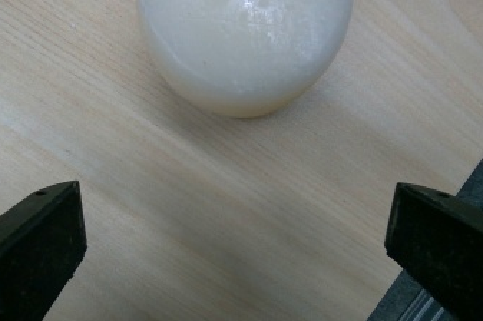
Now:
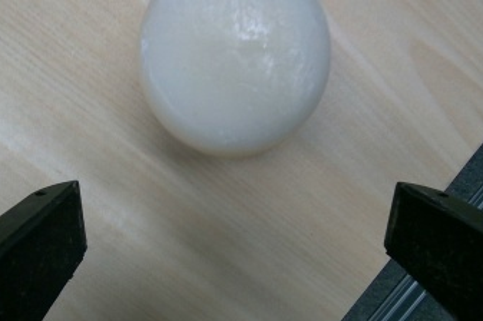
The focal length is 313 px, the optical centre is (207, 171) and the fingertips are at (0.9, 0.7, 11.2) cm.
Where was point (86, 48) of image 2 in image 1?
[87, 18]
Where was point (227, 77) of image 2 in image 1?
[237, 19]
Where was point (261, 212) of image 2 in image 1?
[286, 180]
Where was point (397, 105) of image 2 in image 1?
[431, 49]
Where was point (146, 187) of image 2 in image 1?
[160, 160]
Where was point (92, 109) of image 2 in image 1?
[97, 83]
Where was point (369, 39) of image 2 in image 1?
out of view
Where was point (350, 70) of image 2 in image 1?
[373, 15]
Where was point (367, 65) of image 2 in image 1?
[393, 7]
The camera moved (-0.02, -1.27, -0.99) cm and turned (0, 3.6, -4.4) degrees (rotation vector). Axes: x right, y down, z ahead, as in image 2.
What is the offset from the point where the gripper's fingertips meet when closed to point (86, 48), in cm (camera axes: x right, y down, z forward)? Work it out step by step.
Match in image 1: (87, 18)
Lens distortion: small
With the camera's turn undone = (87, 18) rotated by (0, -3.6, 4.4) degrees = (76, 4)
Shift in y = 4 - 48 = -44 px
Pixels from centre = 4 - 171 = -167 px
Depth = (focal length * move down - pixels from centre * move ahead) / shift = (313 * (-1.27) - (-167) * (-0.99)) / (-44) = (-397.51 - 165.33) / (-44) = -562.84 / (-44) = 12.8 cm
Right of the camera = (x - centre x) * depth / focal length = (86 - 207) * 12.8 / 313 = -4.9 cm
Down from the camera = (y - centre y) * depth / focal length = (48 - 171) * 12.8 / 313 = -5.0 cm
Offset = (right, down, depth) - fingertips = (-4.9, -5.0, 12.8) - (0.9, 0.7, 11.2) = (-5.8, -5.7, 1.6) cm
Between the fingers? no
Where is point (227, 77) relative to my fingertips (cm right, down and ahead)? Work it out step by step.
Match in image 1: (237, 19)
Lens distortion: small
With the camera's turn undone = (237, 19) rotated by (0, -3.6, 4.4) degrees = (229, 22)
Shift in y = 22 - 77 = -55 px
Pixels from centre = 22 - 171 = -149 px
Depth = (focal length * move down - pixels from centre * move ahead) / shift = (313 * (-1.27) - (-149) * (-0.99)) / (-55) = (-397.51 - 147.51) / (-55) = -545.02 / (-55) = 9.9 cm
Right of the camera = (x - centre x) * depth / focal length = (227 - 207) * 9.9 / 313 = 0.6 cm
Down from the camera = (y - centre y) * depth / focal length = (77 - 171) * 9.9 / 313 = -3.0 cm
Offset = (right, down, depth) - fingertips = (0.6, -3.0, 9.9) - (0.9, 0.7, 11.2) = (-0.3, -3.7, -1.3) cm
Between the fingers? no
